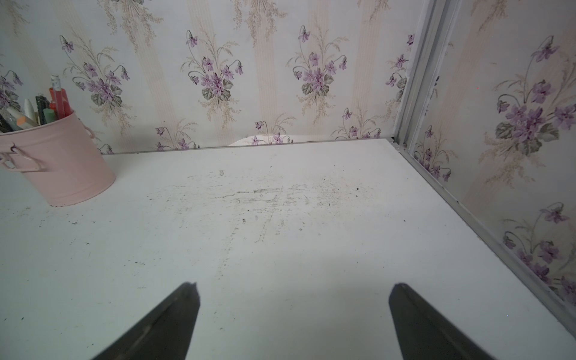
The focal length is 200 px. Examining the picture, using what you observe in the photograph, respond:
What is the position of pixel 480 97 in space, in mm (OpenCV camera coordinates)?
(309, -123, 325)

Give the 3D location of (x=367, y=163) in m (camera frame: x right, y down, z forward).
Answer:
(0.155, -0.028, 0.393)

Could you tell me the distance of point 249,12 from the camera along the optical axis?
1.250 ft

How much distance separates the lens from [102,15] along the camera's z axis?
1.222 ft

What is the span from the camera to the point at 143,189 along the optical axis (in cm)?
34.7

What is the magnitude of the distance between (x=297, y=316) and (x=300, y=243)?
0.257 feet

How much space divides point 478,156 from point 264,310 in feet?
1.306

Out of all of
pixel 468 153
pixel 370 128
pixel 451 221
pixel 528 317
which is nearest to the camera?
pixel 528 317

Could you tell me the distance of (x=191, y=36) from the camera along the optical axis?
397mm

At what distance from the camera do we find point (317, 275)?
219 millimetres

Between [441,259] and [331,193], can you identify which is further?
[331,193]

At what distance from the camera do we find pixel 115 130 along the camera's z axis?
0.478 metres

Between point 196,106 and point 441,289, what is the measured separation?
1.705 ft

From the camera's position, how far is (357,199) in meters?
0.315

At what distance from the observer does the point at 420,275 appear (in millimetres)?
218

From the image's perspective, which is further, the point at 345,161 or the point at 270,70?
the point at 270,70

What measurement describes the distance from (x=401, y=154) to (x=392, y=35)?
23.0cm

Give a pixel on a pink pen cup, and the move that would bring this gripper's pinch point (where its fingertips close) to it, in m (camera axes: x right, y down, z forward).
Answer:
(63, 165), offset (-0.331, -0.070, 0.200)
